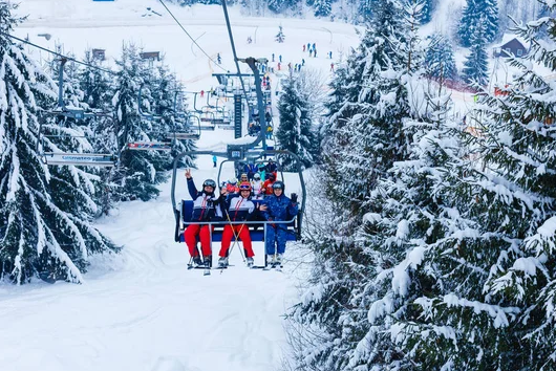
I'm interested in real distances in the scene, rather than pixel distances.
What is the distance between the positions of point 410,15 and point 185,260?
20201mm

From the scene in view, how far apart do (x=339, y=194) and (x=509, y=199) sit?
674 centimetres

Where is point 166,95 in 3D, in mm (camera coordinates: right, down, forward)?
(-8035, -6454, 43508)

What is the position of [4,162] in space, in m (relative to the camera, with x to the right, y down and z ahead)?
(-9.57, -0.79, 21.24)

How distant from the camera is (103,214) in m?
34.8

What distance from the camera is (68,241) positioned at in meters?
24.0

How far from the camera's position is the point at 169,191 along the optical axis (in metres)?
42.6

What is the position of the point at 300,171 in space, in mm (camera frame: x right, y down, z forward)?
(408, -256, 10879)

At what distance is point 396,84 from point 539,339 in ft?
22.8

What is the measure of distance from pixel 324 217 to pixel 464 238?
1685cm

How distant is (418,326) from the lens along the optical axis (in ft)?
30.2

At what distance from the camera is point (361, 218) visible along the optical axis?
1520 centimetres

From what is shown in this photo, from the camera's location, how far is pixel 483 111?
9.10 meters

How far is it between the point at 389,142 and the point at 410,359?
16.0ft

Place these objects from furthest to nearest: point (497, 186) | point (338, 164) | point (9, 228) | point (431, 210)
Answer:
point (9, 228) → point (338, 164) → point (431, 210) → point (497, 186)

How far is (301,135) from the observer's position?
44013 millimetres

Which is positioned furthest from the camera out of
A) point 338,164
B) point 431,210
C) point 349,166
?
point 338,164

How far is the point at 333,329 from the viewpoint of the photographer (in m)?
16.9

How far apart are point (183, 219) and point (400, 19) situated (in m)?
17.0

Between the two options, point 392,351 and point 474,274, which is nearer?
point 474,274

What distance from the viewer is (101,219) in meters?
34.5

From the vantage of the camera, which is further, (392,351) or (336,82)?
(336,82)

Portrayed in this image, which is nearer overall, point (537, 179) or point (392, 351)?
point (537, 179)
